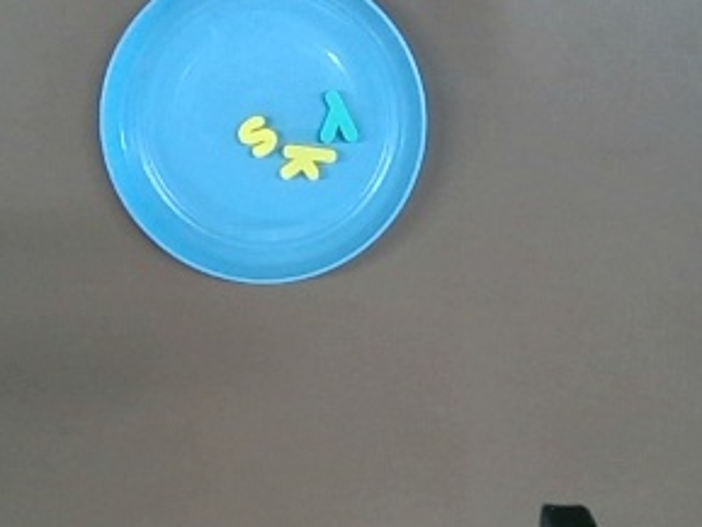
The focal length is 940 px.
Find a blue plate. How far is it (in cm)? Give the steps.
Location: (251, 37)
Endpoints: (100, 121), (426, 121)
Span in pixels = 426 - 100 = 326 px
Actual span ~ 19.8 cm
Distance = focal length * actual span / span in pixels = 940 * 19.8 / 326 = 57.1 cm
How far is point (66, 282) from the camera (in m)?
0.611
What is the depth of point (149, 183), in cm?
58.7
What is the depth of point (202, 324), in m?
0.614
